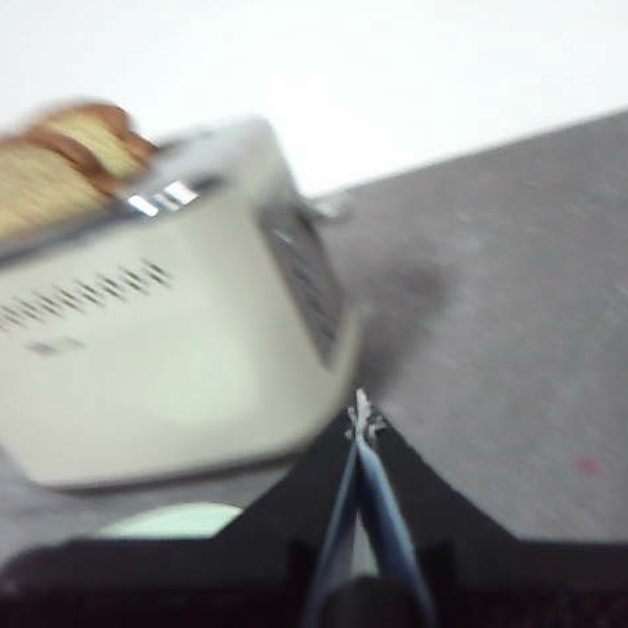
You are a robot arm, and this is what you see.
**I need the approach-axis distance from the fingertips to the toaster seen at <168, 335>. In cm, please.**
18 cm

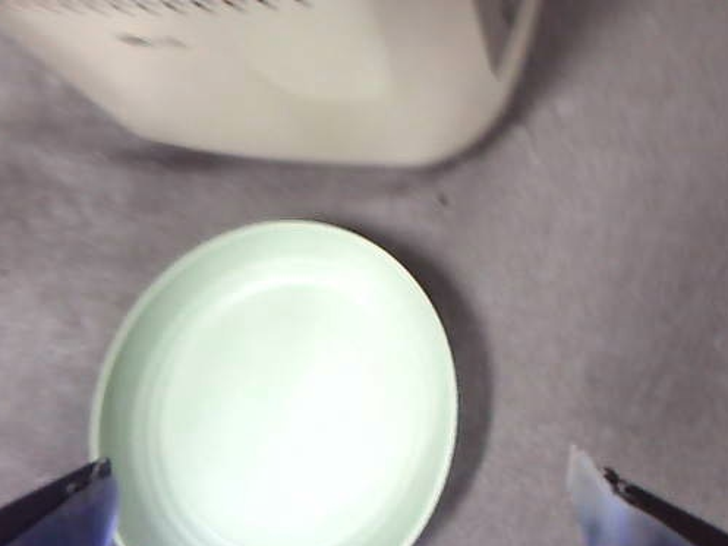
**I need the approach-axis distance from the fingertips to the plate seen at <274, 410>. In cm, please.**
20 cm

